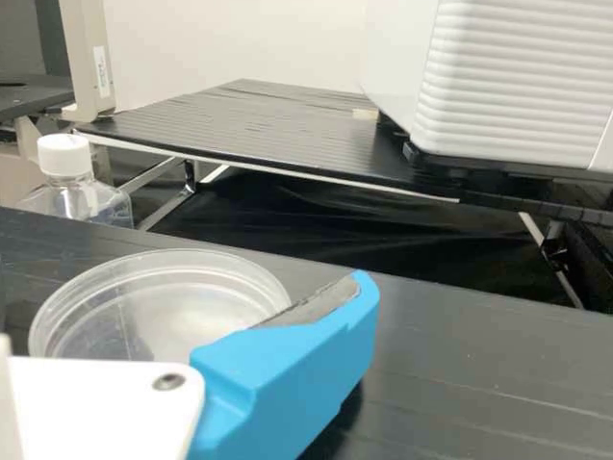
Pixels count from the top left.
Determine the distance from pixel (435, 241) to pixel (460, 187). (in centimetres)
28.6
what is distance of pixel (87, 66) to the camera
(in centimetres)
44.6
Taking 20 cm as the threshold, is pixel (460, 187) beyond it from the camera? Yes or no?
yes
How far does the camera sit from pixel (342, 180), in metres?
0.415
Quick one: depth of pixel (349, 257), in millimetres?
616
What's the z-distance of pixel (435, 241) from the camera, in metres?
0.673
